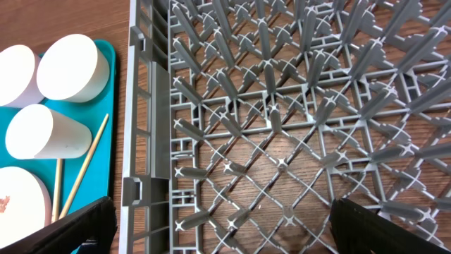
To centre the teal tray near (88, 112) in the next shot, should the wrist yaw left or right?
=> Left
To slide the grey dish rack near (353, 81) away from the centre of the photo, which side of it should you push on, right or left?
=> Left
